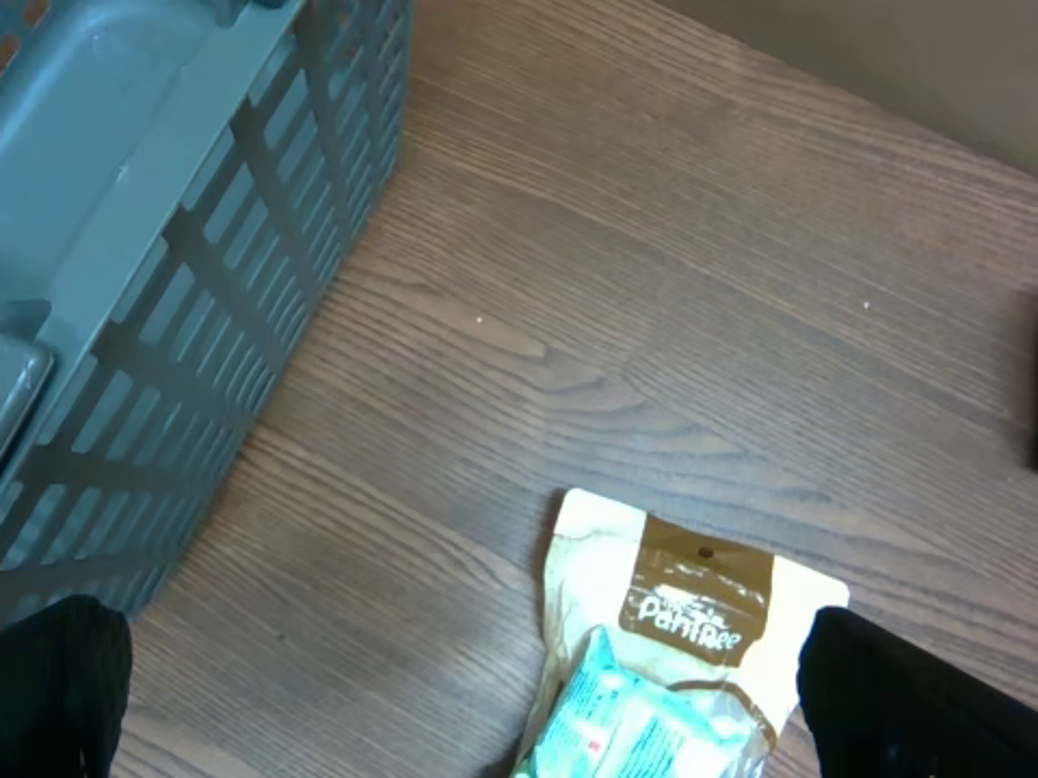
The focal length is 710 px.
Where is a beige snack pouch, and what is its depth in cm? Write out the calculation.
Pixel: (682, 608)
Edge pixels: (546, 632), (788, 712)
Span in the image = √((788 − 546)² + (712 − 632)²) = 255 px
Physical span ≈ 12.7 cm
Depth = focal length × physical span ÷ span in the image = 710 × 12.7 ÷ 255 = 35.4 cm
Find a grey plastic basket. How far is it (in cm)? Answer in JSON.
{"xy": [76, 173], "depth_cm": 42.7}
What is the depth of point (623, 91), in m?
0.460
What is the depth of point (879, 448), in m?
0.413
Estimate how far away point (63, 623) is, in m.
0.085
